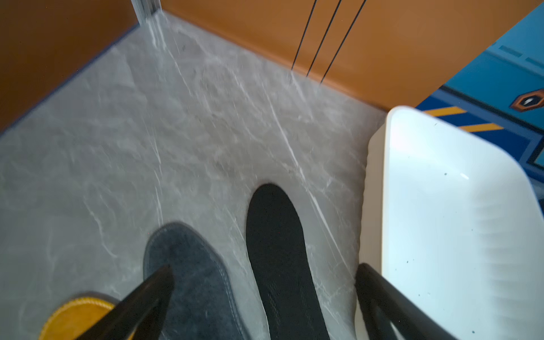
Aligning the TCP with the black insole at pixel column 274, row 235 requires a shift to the right.
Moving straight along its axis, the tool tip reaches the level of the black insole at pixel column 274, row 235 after 5.1 inches.
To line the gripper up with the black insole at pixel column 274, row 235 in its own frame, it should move 0.5 inches to the right and 4.2 inches down.
